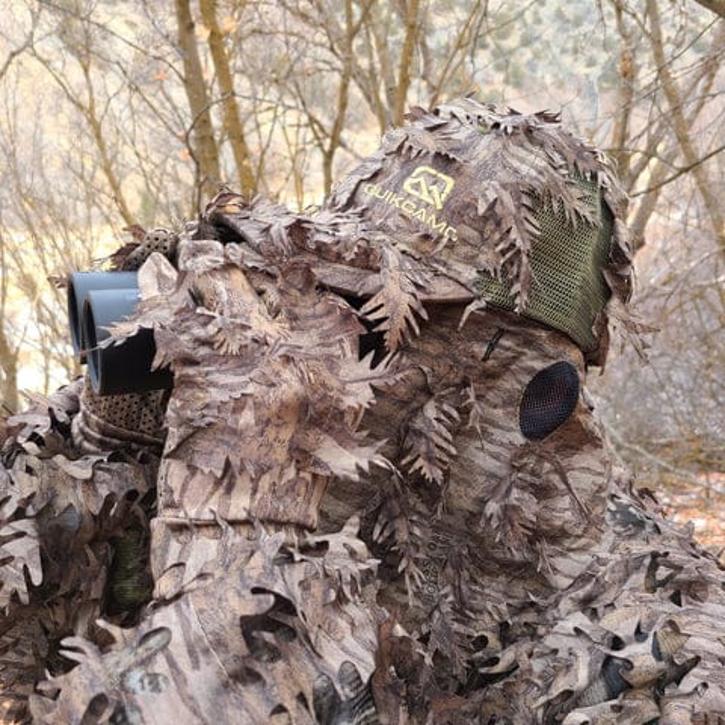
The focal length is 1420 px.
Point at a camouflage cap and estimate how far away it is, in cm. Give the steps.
Position in the image: (502, 213)
Endpoints: (381, 147), (629, 286)
Size in pixels = sqrt((629 - 381)^2 + (286 - 147)^2) = 284 px
Actual size ≈ 19.9 cm
Distance = focal length * actual size / size in pixels = 1420 * 19.9 / 284 = 99.5 cm
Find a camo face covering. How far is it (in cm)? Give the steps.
Position in the image: (493, 340)
Endpoints: (479, 104), (502, 603)
Size in pixels = sqrt((502 - 479)^2 + (603 - 104)^2) = 500 px
Actual size ≈ 35.2 cm
Distance = focal length * actual size / size in pixels = 1420 * 35.2 / 500 = 100.0 cm
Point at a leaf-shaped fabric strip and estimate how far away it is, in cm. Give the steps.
Position in the image: (396, 299)
Endpoints: (396, 349), (397, 251)
Size in pixels = sqrt((397 - 396)^2 + (349 - 251)^2) = 98 px
Actual size ≈ 6.4 cm
Distance = focal length * actual size / size in pixels = 1420 * 6.4 / 98 = 92.7 cm
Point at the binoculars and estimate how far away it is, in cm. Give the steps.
Position in the image: (92, 331)
Endpoints: (85, 272), (136, 391)
Size in pixels = sqrt((136 - 85)^2 + (391 - 272)^2) = 129 px
Actual size ≈ 8.2 cm
Distance = focal length * actual size / size in pixels = 1420 * 8.2 / 129 = 90.3 cm
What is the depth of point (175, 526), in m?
0.82
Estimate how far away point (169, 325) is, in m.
0.85
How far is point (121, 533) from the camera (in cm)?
95.6
